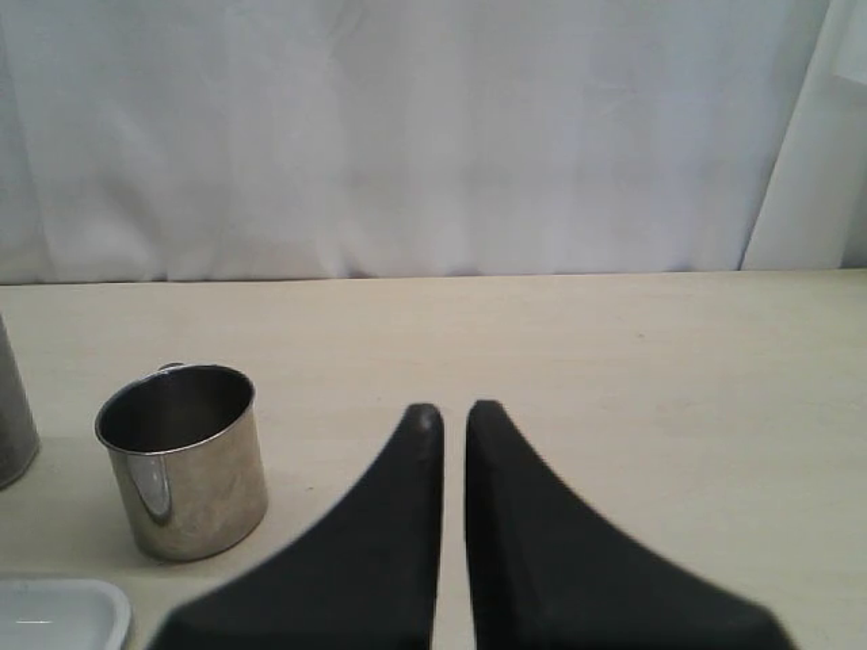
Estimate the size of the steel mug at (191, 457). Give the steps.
Actual size ~ 11.3 cm
Opposite edges: (159, 369), (225, 548)
Size in the image = sqrt((225 - 159)**2 + (548 - 369)**2) = 191 px
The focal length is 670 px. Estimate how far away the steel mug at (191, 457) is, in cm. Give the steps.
Distance = focal length * actual size / size in the image = 670 * 11.3 / 191 = 39.6 cm
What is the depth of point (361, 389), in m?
0.534
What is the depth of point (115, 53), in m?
0.617
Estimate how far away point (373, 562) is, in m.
0.066
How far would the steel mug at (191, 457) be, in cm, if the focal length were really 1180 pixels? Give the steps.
Distance = focal length * actual size / size in the image = 1180 * 11.3 / 191 = 69.8 cm
